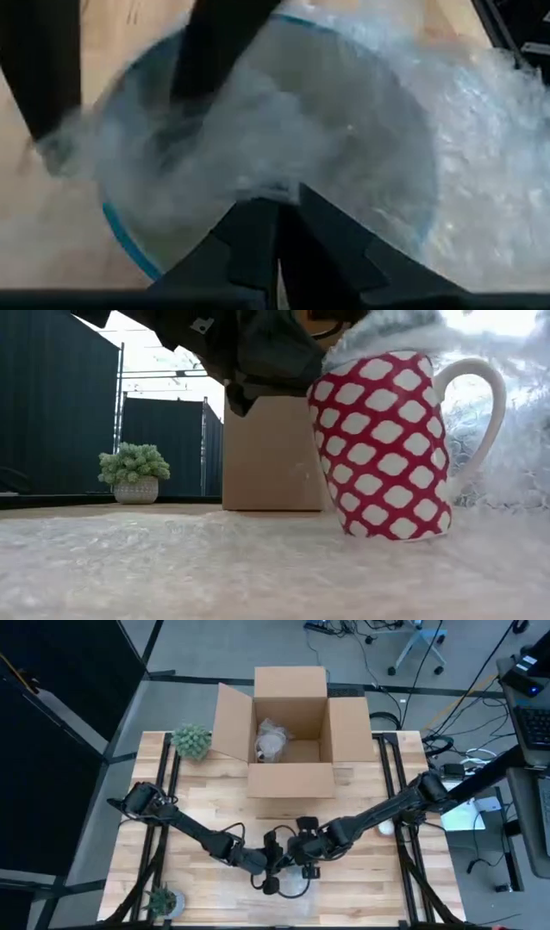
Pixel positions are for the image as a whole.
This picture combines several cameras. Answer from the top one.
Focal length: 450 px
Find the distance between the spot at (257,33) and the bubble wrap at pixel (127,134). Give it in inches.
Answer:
1.7 inches.
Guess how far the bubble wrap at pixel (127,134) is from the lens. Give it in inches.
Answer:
4.7 inches.
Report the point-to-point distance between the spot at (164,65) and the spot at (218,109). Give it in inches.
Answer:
0.8 inches.
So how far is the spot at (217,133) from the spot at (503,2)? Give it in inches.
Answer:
15.6 inches.
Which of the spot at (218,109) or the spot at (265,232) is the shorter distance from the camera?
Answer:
The spot at (265,232).
